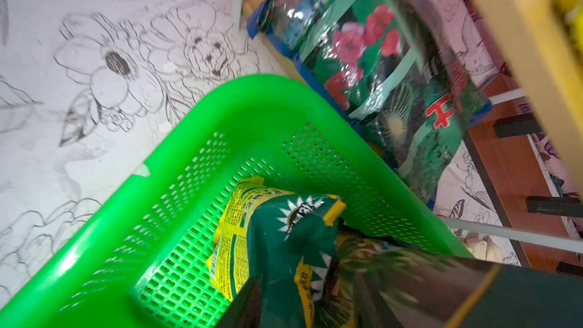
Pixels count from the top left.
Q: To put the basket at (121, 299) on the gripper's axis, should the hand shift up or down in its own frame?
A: Down.
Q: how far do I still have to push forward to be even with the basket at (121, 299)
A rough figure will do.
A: 6cm.
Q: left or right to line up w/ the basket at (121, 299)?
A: Left.
